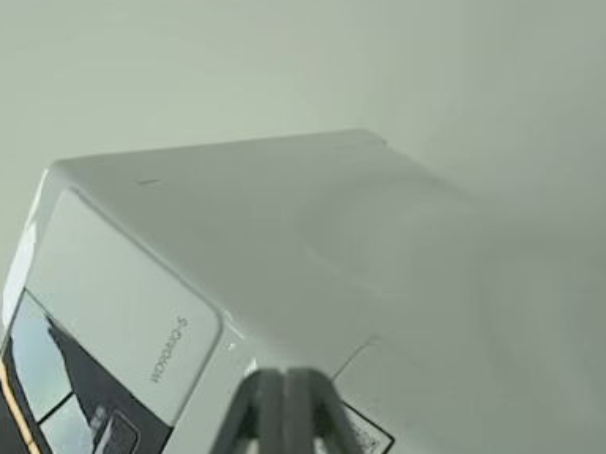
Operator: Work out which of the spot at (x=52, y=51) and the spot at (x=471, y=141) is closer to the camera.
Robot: the spot at (x=471, y=141)
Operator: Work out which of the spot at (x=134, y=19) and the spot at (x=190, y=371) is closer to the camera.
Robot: the spot at (x=190, y=371)
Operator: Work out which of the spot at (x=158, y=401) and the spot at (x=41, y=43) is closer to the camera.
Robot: the spot at (x=158, y=401)
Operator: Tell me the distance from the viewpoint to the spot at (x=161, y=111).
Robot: roughly 915mm
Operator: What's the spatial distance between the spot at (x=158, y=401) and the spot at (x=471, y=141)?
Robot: roughly 588mm
